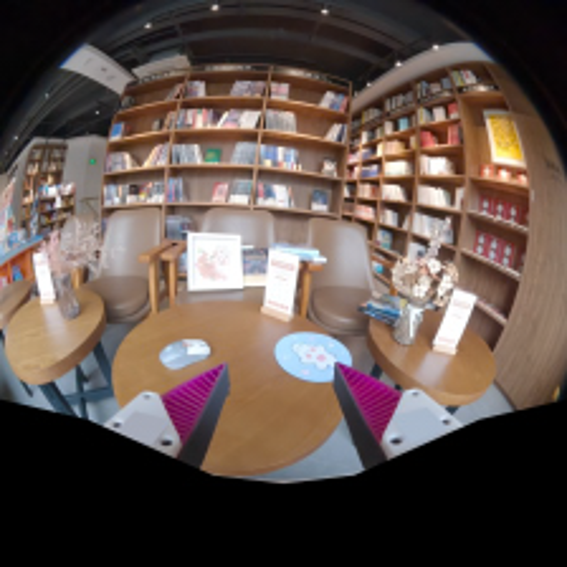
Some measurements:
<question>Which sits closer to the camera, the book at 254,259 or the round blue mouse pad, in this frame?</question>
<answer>the round blue mouse pad</answer>
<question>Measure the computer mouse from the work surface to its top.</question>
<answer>roughly 3.8 centimetres</answer>
